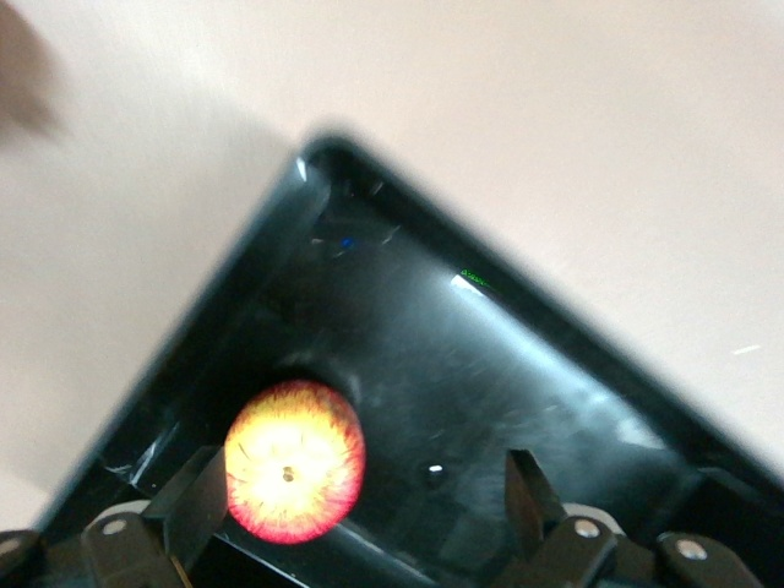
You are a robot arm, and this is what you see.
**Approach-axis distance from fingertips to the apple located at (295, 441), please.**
5.6 cm.

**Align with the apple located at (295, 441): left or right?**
Left.

